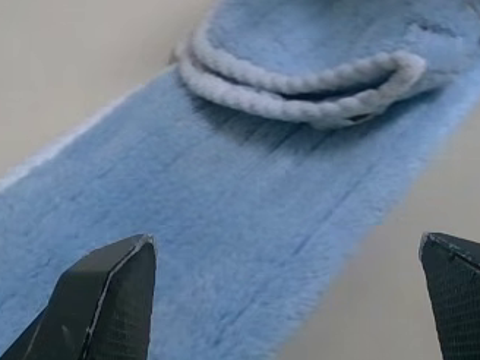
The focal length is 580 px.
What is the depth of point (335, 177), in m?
0.188
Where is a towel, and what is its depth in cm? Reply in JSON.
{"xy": [370, 30], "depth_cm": 22.3}
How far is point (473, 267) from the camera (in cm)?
8.4
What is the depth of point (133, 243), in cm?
9.7
